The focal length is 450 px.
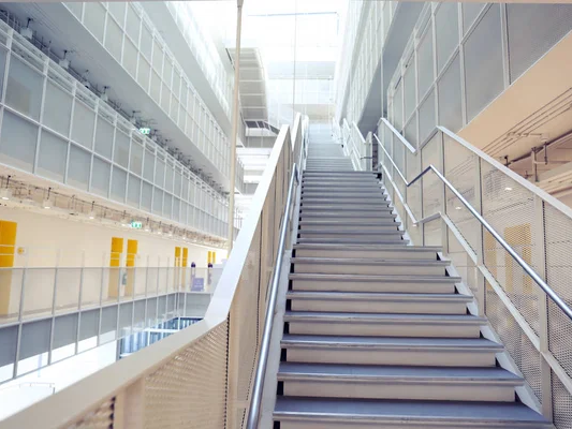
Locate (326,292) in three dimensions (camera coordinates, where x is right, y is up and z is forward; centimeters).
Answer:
(36, -69, 395)

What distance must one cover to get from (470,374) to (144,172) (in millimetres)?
10476

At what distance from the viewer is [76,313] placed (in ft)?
26.3

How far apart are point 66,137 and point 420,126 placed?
607 centimetres

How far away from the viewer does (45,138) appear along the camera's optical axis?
749 cm

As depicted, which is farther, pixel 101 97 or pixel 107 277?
pixel 101 97

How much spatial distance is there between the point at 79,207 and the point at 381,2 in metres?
8.00

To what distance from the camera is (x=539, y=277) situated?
2458 mm

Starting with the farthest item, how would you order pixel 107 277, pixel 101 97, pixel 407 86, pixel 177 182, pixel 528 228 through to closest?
pixel 177 182 > pixel 101 97 > pixel 107 277 > pixel 407 86 > pixel 528 228

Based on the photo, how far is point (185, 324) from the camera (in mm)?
15034

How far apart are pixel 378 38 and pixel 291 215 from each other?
237 inches

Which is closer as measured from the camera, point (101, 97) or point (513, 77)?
point (513, 77)

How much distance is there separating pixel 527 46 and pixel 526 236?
1.47 meters

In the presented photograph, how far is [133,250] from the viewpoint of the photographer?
15.4 metres

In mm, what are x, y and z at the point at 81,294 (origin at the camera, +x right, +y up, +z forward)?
(-3707, -1447, 8149)

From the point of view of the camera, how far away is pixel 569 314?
2.15 metres

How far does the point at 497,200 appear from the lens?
3169 mm

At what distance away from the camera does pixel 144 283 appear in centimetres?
1102

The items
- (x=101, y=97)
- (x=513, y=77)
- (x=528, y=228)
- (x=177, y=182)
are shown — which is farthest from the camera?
(x=177, y=182)

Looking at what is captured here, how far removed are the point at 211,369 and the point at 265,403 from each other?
50.7 inches

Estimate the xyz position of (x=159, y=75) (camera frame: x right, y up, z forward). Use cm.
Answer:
(-338, 372, 1199)

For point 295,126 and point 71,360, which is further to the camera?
point 71,360

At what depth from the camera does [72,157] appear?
833cm
